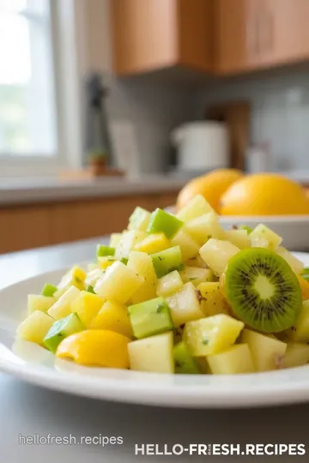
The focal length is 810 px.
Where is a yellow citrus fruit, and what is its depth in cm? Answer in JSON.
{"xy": [96, 348], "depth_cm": 46.3}
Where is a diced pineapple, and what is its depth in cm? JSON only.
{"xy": [211, 334], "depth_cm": 46.7}
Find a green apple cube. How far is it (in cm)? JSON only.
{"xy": [150, 317], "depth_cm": 47.9}
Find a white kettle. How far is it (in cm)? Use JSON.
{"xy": [202, 146], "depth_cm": 255.0}
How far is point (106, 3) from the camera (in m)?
2.407
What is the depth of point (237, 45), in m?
2.382
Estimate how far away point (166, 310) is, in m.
0.487
